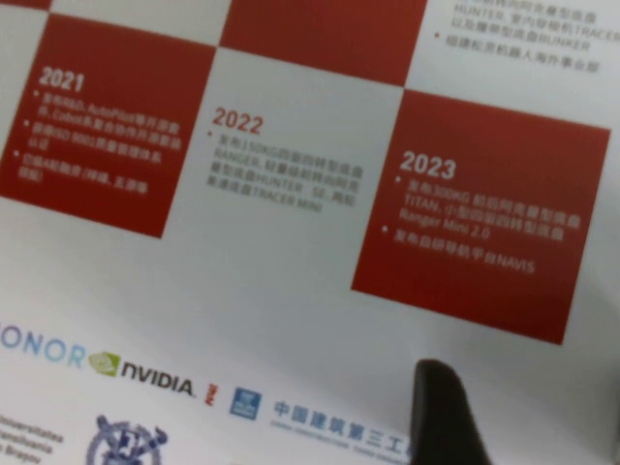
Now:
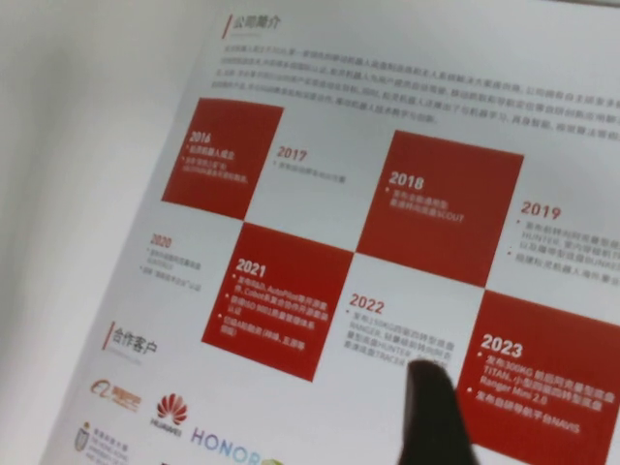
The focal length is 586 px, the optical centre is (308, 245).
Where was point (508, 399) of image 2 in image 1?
[437, 237]
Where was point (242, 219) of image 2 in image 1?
[47, 9]
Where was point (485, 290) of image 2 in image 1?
[405, 90]
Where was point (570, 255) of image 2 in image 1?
[518, 33]
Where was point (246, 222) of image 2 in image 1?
[53, 13]
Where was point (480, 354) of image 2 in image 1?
[398, 179]
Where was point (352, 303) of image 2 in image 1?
[216, 122]
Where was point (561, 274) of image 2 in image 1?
[507, 60]
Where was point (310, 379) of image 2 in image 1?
[158, 235]
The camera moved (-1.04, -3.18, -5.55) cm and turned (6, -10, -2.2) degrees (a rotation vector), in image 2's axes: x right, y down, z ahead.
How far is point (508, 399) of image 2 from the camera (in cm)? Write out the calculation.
Match in image 1: (437, 237)
Lens distortion: small
Without the rotation = (437, 237) rotated by (-6, 10, 2.2) degrees = (550, 307)
Disparity in y = 307 - 399 = -92 px
Pixels from centre = 307 - 245 = 62 px
Depth = (focal length * move down - pixels from centre * move ahead) / disparity = (586 * (-3.18) - 62 * (-5.55)) / (-92) = (-1863.48 - (-344.1)) / (-92) = -1519.38 / (-92) = 16.5 cm
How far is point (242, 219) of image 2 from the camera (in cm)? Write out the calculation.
Match in image 1: (47, 9)
Lens distortion: small
Without the rotation = (47, 9) rotated by (-6, 10, 2.2) degrees = (176, 82)
Disparity in y = 82 - 219 = -137 px
Pixels from centre = 82 - 245 = -163 px
Depth = (focal length * move down - pixels from centre * move ahead) / disparity = (586 * (-3.18) - (-163) * (-5.55)) / (-137) = (-1863.48 - 904.65) / (-137) = -2768.13 / (-137) = 20.2 cm
